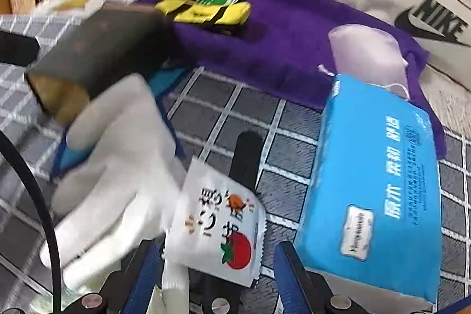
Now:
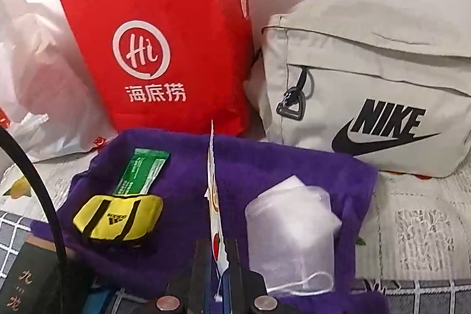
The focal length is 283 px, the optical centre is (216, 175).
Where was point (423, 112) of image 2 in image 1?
[466, 25]
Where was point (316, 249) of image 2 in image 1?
[393, 69]
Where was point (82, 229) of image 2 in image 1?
[166, 12]
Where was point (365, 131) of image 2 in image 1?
[422, 19]
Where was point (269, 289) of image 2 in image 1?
hidden
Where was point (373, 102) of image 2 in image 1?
[432, 1]
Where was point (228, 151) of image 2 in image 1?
[306, 0]
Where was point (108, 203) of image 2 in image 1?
[190, 5]
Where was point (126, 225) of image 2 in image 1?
[214, 17]
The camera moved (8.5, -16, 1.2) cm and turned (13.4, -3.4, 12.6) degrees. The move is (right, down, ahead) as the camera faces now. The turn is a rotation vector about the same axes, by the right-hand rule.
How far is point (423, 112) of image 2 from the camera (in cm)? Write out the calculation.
Same point in image 1: (466, 25)
Lens distortion: too large to triangulate
Depth by eye ≈ 26.1 cm
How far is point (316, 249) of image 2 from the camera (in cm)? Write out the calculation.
Same point in image 1: (393, 69)
Lens distortion: too large to triangulate
Depth by eye ≈ 23.9 cm
